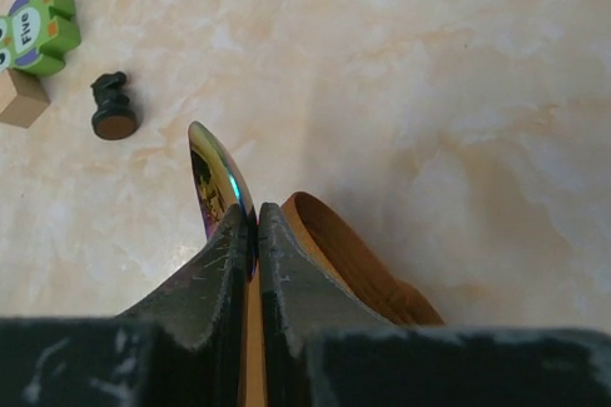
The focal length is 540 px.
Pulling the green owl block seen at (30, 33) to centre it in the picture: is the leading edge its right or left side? right
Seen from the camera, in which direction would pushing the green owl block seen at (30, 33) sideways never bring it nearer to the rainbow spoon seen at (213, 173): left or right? left
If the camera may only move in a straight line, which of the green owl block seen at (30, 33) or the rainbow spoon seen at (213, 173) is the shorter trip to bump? the rainbow spoon
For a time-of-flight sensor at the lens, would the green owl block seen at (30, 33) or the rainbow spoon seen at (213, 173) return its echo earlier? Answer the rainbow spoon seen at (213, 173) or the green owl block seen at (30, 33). the rainbow spoon
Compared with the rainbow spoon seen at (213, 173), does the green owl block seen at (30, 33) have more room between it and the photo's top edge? no
